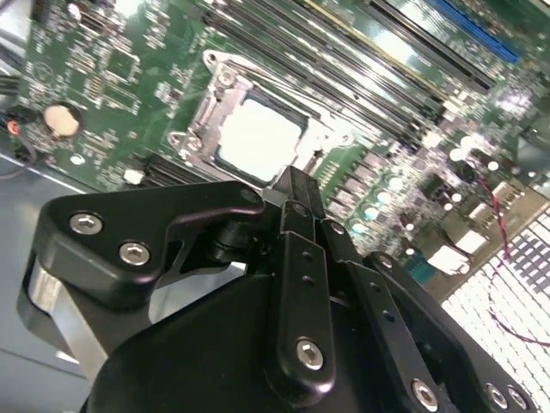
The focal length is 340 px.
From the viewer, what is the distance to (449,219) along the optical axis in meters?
0.24

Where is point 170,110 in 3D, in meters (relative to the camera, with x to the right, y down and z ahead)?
(-0.065, -0.059, 0.214)

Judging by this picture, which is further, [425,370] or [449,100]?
[449,100]

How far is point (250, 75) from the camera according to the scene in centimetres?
20.0

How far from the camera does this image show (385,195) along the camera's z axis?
0.23 metres

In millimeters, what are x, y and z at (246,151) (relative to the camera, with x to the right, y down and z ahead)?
(-18, -34, 218)

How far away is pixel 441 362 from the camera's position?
91 mm

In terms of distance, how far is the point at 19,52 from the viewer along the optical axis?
0.21 m

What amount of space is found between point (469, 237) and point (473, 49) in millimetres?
115

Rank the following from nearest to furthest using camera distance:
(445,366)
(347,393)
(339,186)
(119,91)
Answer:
(347,393) → (445,366) → (119,91) → (339,186)

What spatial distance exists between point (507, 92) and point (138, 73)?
224mm

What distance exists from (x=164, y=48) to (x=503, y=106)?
209 mm

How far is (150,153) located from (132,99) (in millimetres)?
36

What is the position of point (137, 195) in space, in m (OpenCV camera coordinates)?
(-0.034, -0.002, 0.086)

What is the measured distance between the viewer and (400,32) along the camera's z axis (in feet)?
0.61

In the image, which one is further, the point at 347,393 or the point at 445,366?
the point at 445,366

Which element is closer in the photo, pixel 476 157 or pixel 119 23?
pixel 119 23

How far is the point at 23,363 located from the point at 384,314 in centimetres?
34.3

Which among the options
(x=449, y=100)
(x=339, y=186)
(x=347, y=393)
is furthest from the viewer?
(x=339, y=186)

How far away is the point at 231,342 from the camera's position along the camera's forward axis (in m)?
0.07

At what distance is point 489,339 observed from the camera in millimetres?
198

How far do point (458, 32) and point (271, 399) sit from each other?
0.697 feet

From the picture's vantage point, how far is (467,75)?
0.19m
